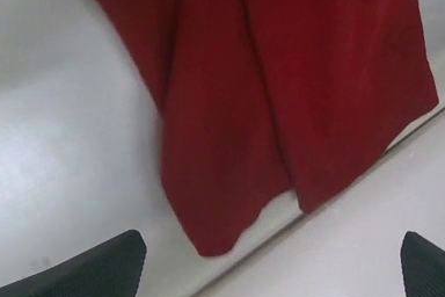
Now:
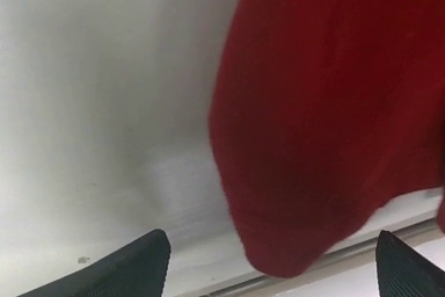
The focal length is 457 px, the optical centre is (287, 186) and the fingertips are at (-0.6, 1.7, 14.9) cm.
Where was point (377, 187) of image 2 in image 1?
[256, 193]
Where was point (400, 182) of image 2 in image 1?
[269, 190]
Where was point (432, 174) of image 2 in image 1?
[285, 182]
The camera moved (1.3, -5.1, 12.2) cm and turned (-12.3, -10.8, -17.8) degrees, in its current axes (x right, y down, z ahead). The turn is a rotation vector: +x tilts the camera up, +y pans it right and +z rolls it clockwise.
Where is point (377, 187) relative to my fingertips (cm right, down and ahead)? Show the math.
Match in image 1: (256, 193)
Lens distortion: small
With the camera's turn undone = (256, 193) rotated by (12.3, 10.8, 17.8) degrees = (357, 98)
Shift in y = 98 - 187 = -89 px
Pixels from centre = 98 - 186 = -88 px
Depth = (focal length × move down - pixels from centre × move ahead) / shift = (457 × (-5.1) - (-88) × 12.2) / (-89) = (-2330.7 - (-1073.6)) / (-89) = -1257.1 / (-89) = 14.1 cm
Right of the camera = (x - centre x) × depth / focal length = (377 - 287) × 14.1 / 457 = 2.8 cm
Down from the camera = (y - centre y) × depth / focal length = (187 - 186) × 14.1 / 457 = 0.0 cm
From the fingertips = (right, down, depth) - fingertips = (2.8, 0.0, 14.1) - (-0.6, 1.7, 14.9) = (3.4, -1.7, -0.8) cm
Between the fingers? maybe
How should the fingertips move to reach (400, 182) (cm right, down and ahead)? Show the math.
Match in image 1: (269, 190)
Lens distortion: small
With the camera's turn undone = (269, 190) rotated by (12.3, 10.8, 17.8) degrees = (370, 99)
Shift in y = 99 - 182 = -83 px
Pixels from centre = 99 - 186 = -87 px
Depth = (focal length × move down - pixels from centre × move ahead) / shift = (457 × (-5.1) - (-87) × 12.2) / (-83) = (-2330.7 - (-1061.4)) / (-83) = -1269.3 / (-83) = 15.3 cm
Right of the camera = (x - centre x) × depth / focal length = (400 - 287) × 15.3 / 457 = 3.8 cm
Down from the camera = (y - centre y) × depth / focal length = (182 - 186) × 15.3 / 457 = -0.1 cm
From the fingertips = (right, down, depth) - fingertips = (3.8, -0.1, 15.3) - (-0.6, 1.7, 14.9) = (4.4, -1.8, 0.4) cm
Between the fingers? no
